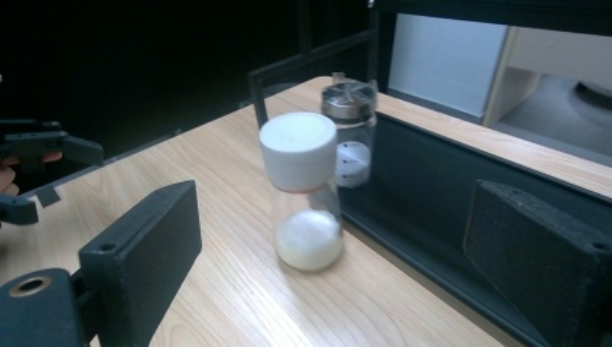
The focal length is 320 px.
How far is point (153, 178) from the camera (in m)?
0.454
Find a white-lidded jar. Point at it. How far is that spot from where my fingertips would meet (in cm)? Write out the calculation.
Where the fingertips would meet: at (330, 192), depth ≈ 11.2 cm
White-lidded jar: at (298, 138), depth ≈ 24.3 cm
Forward = object depth - fingertip depth = 24.3 - 11.2 = 13.1 cm
Right of the fingertips ≈ -1.5 cm
Down from the fingertips ≈ -3.4 cm
Straight-line distance = sqrt(forward^2 + right^2 + down^2) = sqrt(13.1^2 + (-1.5)^2 + (-3.4)^2) = 13.6 cm
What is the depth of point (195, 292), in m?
0.302
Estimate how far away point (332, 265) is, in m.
0.313
